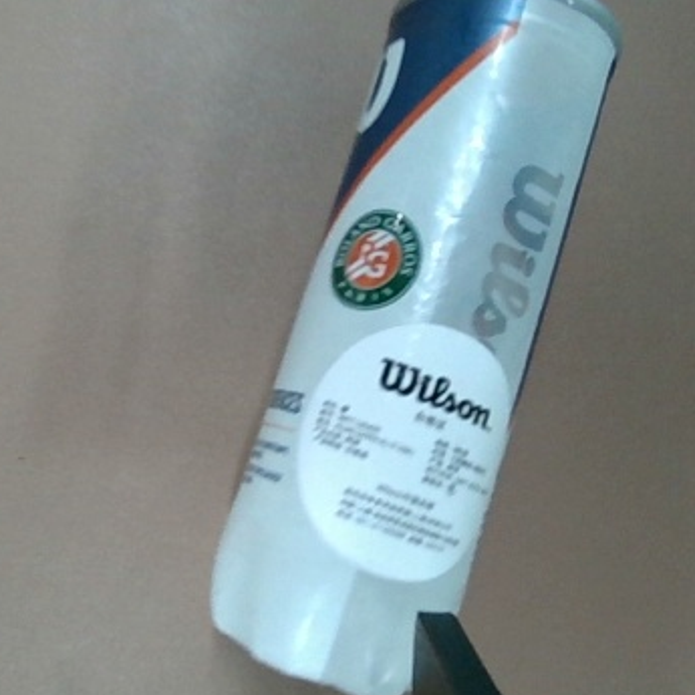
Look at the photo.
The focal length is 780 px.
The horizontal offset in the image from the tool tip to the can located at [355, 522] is 4 centimetres to the right.
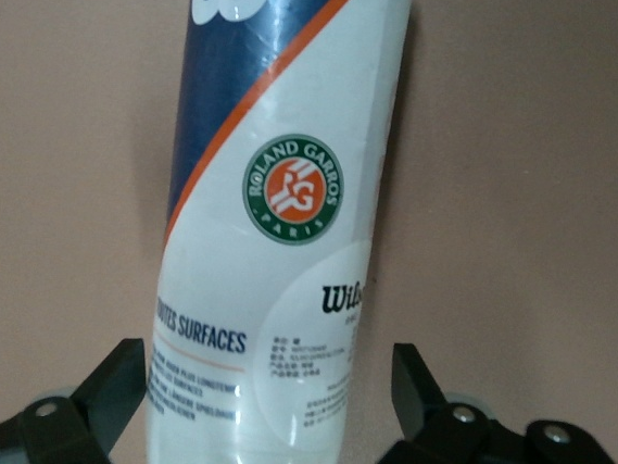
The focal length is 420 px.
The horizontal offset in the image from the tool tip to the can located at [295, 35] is 1 centimetre to the right.
